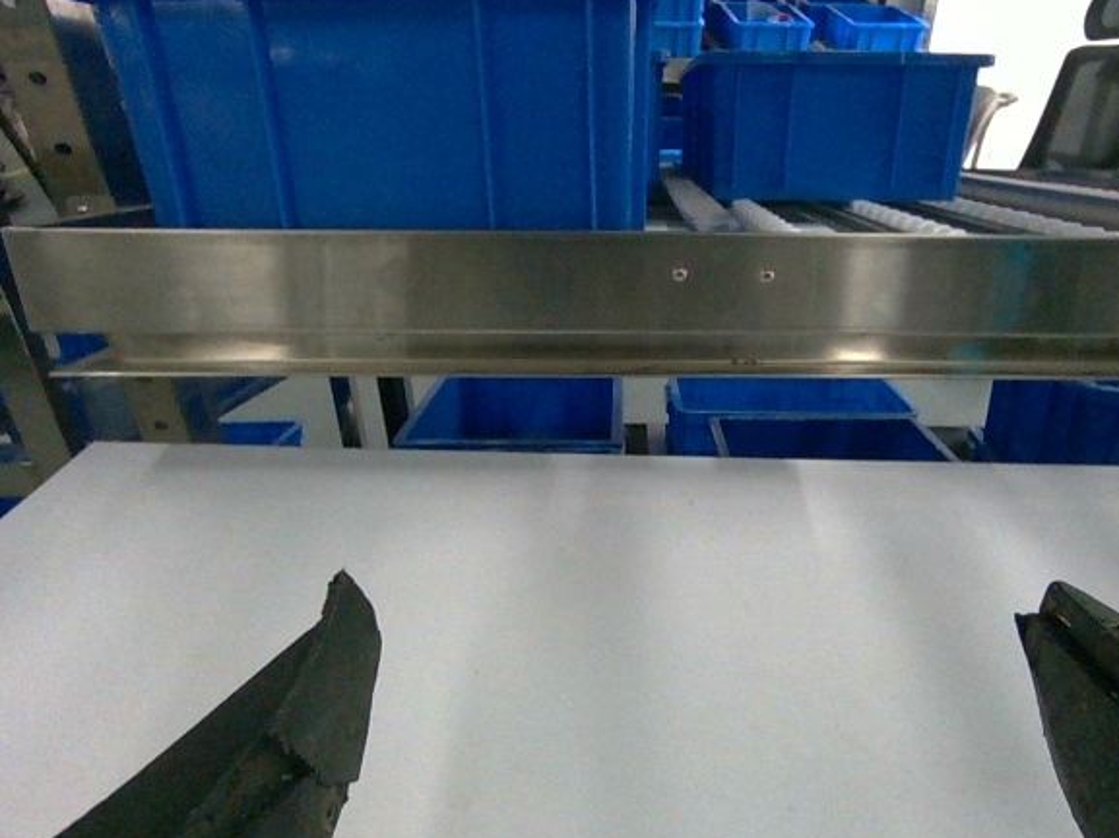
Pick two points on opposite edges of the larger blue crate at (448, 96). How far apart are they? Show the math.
Actual size ≈ 32.9 cm
Edges: (123, 96), (646, 96)
Size in the image = 646 - 123 = 523 px
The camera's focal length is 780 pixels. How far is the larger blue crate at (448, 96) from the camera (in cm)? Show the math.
Depth = focal length × actual size / size in the image = 780 × 32.9 / 523 = 49.1 cm
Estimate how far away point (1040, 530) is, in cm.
55.2
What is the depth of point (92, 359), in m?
0.577
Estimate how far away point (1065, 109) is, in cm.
197.3
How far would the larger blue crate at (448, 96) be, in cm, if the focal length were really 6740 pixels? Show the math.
Depth = focal length × actual size / size in the image = 6740 × 32.9 / 523 = 424.0 cm
